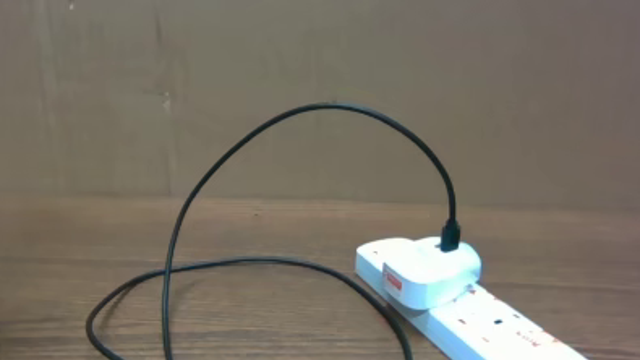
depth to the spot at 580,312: 44.6 centimeters
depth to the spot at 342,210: 61.1 centimeters
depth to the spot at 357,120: 60.4 centimeters
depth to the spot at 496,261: 51.5 centimeters
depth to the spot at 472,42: 57.7 centimeters
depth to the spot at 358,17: 56.5 centimeters
